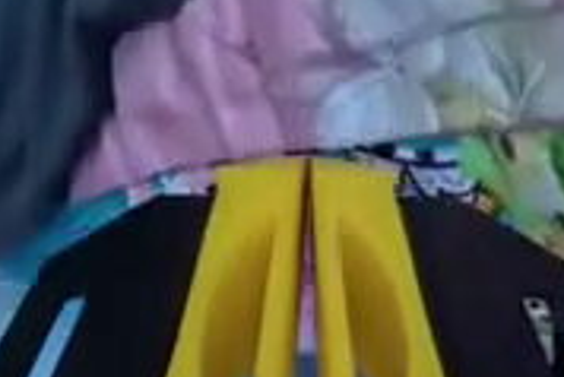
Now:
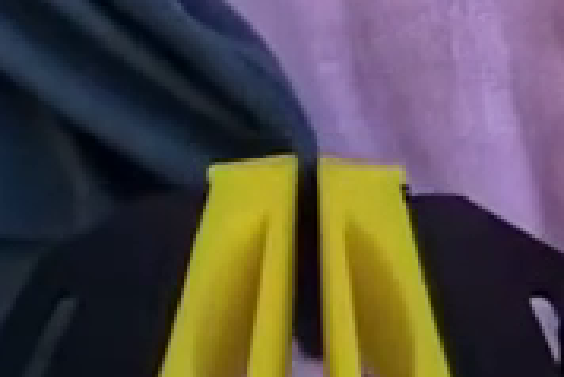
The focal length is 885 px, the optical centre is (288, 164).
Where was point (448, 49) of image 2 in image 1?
out of view
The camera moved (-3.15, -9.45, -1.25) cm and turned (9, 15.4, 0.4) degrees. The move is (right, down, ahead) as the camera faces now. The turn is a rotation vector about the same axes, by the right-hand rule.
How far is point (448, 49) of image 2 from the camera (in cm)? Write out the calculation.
In image 1: out of view, so can't triangulate
Depth ~ 21.3 cm
